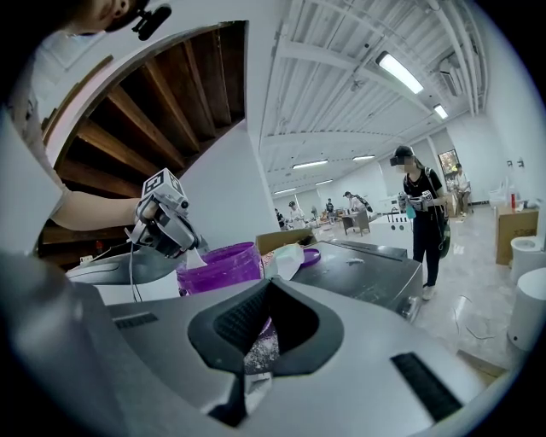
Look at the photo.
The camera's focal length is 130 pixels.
In this image, is the thin white scoop at pixel 193,254 over 8 cm away from the camera?
yes
Checking: how far is the bowl at pixel 220,265 from my camera right now?
17 cm
From the camera, how far is pixel 310,133?
247 cm
